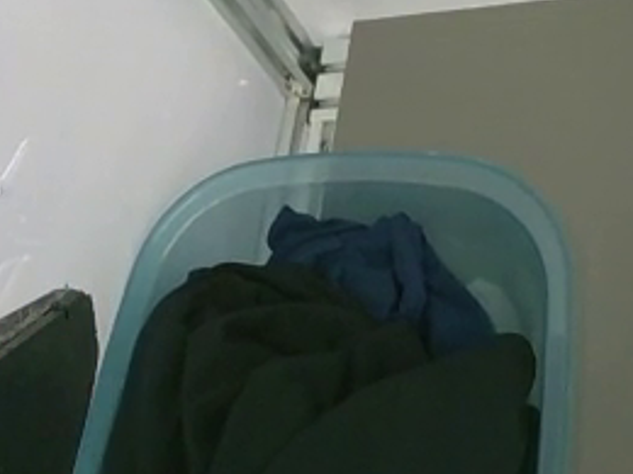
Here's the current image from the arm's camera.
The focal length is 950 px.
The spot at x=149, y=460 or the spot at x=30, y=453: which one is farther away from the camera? the spot at x=149, y=460
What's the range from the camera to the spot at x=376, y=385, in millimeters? 450 millimeters
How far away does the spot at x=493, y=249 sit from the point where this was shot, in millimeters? 510 millimeters
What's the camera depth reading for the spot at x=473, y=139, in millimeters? 592 millimeters
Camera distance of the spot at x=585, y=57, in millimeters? 583 millimeters
